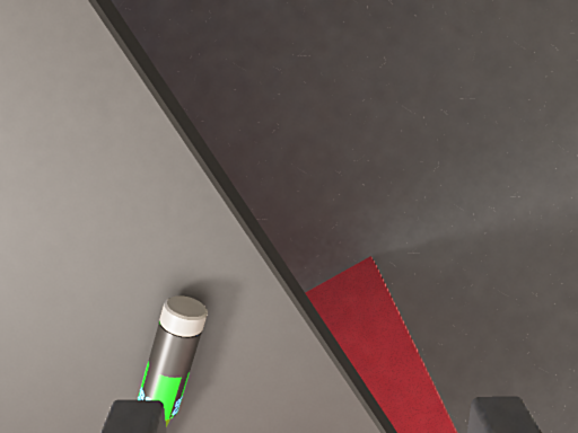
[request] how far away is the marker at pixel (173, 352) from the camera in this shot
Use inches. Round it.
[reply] 10 in
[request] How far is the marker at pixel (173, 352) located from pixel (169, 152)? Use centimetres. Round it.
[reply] 8 cm
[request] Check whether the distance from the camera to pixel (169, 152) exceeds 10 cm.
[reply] yes
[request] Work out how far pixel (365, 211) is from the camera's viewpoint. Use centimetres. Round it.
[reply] 102 cm
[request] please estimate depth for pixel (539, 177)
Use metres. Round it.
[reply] 1.01 m
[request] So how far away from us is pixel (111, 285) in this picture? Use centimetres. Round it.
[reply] 25 cm
